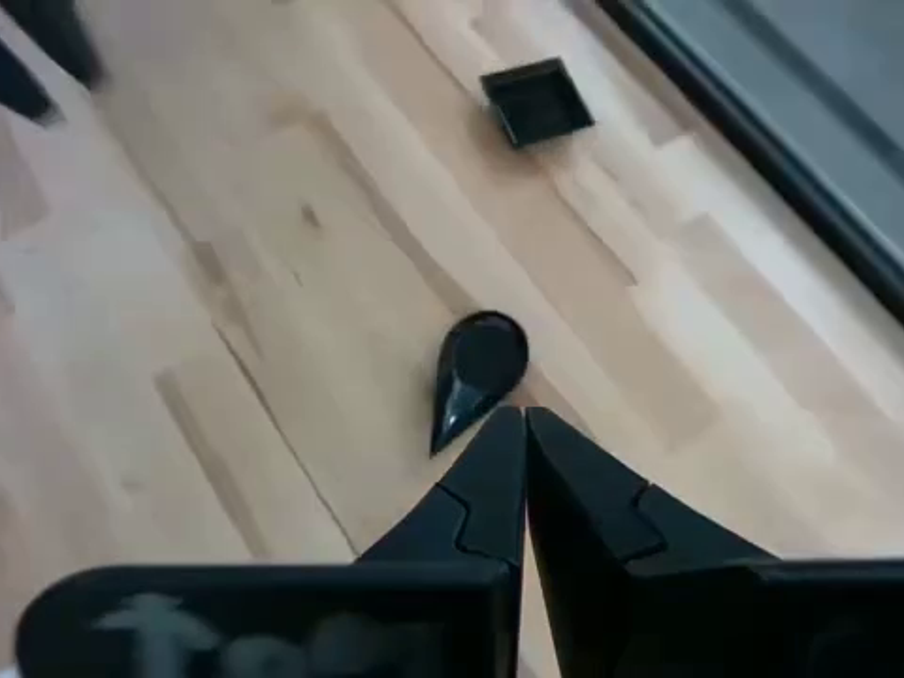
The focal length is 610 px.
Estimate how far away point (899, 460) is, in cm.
36.5
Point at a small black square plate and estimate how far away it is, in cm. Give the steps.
Position in the image: (539, 106)
Endpoints: (496, 113), (576, 90)
Size in pixels = sqrt((576 - 496)^2 + (113 - 90)^2) = 83 px
Actual size: about 6.0 cm
Depth = focal length * actual size / size in pixels = 610 * 6.0 / 83 = 44.1 cm
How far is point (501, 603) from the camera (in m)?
0.04
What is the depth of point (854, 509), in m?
0.35
